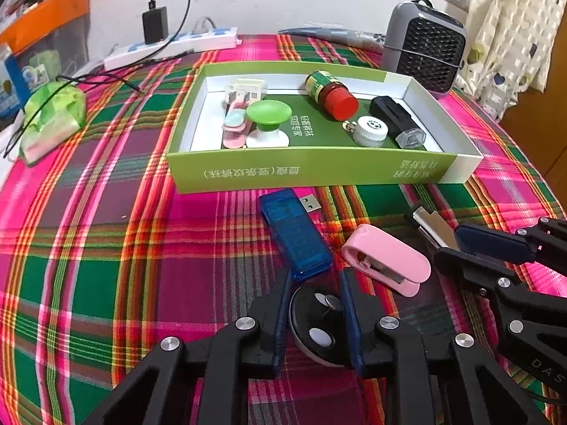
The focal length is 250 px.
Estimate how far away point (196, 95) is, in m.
0.184
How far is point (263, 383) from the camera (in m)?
0.094
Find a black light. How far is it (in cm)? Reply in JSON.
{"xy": [397, 120], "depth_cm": 20.8}
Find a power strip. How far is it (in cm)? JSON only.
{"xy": [172, 47], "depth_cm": 29.9}
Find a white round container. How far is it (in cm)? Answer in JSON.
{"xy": [370, 132], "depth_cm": 18.8}
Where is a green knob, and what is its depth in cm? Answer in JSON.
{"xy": [269, 114], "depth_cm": 16.3}
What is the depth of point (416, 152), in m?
0.157
